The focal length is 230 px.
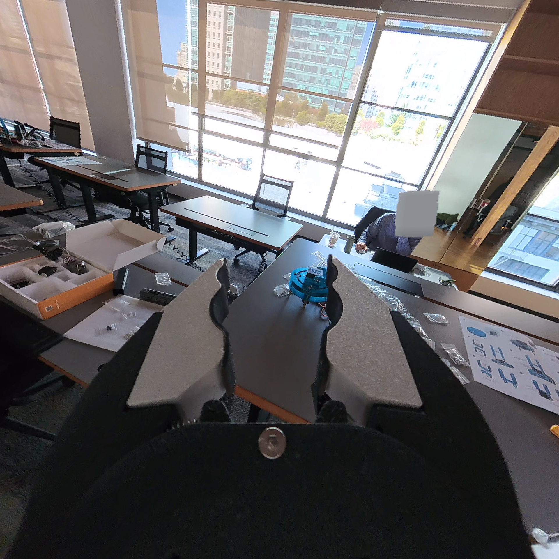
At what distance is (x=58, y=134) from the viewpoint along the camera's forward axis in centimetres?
356.9

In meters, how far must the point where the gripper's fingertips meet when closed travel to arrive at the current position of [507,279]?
4.522

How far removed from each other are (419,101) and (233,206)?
264.6cm

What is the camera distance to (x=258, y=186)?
2.962m

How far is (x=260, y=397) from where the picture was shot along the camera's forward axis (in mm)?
407

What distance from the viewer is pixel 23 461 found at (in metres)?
1.065

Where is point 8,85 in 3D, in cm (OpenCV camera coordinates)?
(-542.1, -388.1, 468.3)

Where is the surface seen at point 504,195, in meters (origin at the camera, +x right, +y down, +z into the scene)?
(2.390, -0.893, 2.493)

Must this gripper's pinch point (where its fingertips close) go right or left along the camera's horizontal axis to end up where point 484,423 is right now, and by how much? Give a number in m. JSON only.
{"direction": "right", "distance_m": 0.050}

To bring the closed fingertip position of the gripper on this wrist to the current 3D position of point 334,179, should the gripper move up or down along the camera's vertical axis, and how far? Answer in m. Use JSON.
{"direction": "up", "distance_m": 1.519}

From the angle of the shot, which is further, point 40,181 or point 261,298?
point 40,181

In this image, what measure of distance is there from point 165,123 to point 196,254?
2890 mm

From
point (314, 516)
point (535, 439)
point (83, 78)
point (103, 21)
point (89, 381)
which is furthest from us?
point (83, 78)

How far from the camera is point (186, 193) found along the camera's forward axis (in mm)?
4417

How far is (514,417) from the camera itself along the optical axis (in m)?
0.468

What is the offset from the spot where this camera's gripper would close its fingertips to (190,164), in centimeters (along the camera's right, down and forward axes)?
(-167.3, -214.7, 426.0)

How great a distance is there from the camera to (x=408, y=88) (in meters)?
2.875

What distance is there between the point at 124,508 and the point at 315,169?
4.105 m

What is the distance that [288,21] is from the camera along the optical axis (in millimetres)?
2974

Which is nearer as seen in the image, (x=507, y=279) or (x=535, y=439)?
(x=535, y=439)

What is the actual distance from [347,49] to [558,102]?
7.491 feet

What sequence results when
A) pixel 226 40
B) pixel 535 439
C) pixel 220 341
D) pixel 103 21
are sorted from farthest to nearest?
1. pixel 103 21
2. pixel 226 40
3. pixel 535 439
4. pixel 220 341

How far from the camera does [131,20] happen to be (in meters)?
3.475

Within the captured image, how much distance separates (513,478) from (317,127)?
3957 mm

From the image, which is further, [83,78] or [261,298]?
[83,78]

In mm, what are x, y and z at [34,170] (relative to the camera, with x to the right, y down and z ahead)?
(-4465, -1985, 4269)

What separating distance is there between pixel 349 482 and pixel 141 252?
53.78 inches
